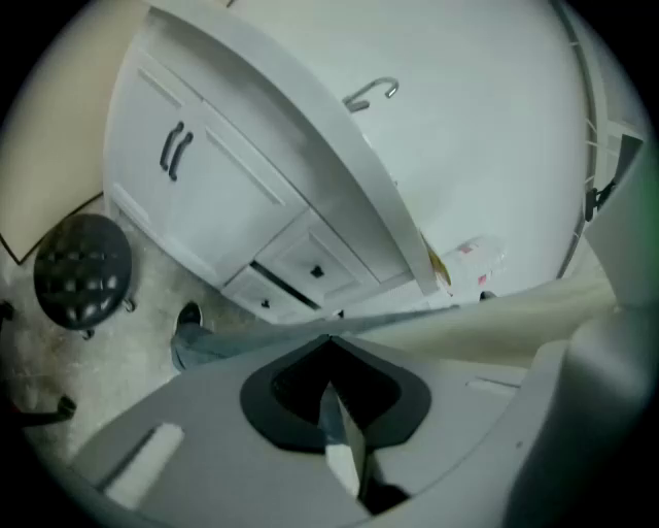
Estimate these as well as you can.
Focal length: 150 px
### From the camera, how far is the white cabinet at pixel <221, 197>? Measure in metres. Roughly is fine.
It's roughly 0.31 metres from the lens.

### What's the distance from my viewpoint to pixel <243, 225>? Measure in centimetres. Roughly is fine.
36 centimetres, roughly.

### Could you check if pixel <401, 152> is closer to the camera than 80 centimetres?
yes

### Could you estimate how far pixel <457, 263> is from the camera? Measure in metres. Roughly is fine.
0.73 metres or so.

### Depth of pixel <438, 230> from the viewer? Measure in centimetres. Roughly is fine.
Maybe 76 centimetres.

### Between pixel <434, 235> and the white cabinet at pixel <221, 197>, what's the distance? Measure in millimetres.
I'd say 977 millimetres.

